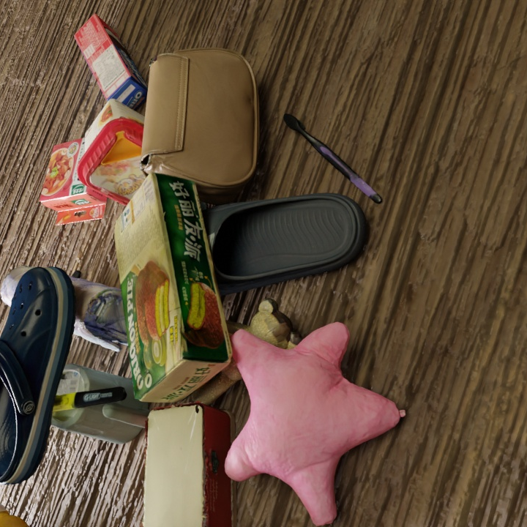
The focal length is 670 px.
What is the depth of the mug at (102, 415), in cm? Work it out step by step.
Opposite edges: (56, 391), (148, 414)
Physical size ≈ 11.5 cm
Size in the image = √((148 − 56)² + (414 − 391)²) = 95 px
Depth = focal length × physical size ÷ size in the image = 670 × 11.5 ÷ 95 = 81.1 cm
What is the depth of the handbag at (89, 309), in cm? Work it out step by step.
Opposite edges: (0, 285), (127, 336)
Physical size ≈ 17.9 cm
Size in the image = √((127 − 0)² + (336 − 285)²) = 137 px
Depth = focal length × physical size ÷ size in the image = 670 × 17.9 ÷ 137 = 87.5 cm
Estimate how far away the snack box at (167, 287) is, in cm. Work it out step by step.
Opposite edges: (152, 173), (181, 400)
Physical size ≈ 25.8 cm
Size in the image = √((181 − 152)² + (400 − 173)²) = 229 px
Depth = focal length × physical size ÷ size in the image = 670 × 25.8 ÷ 229 = 75.5 cm
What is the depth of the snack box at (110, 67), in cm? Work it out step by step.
Opposite edges: (86, 21), (135, 108)
Physical size ≈ 16.4 cm
Size in the image = √((135 − 86)² + (108 − 21)²) = 100 px
Depth = focal length × physical size ÷ size in the image = 670 × 16.4 ÷ 100 = 109.9 cm
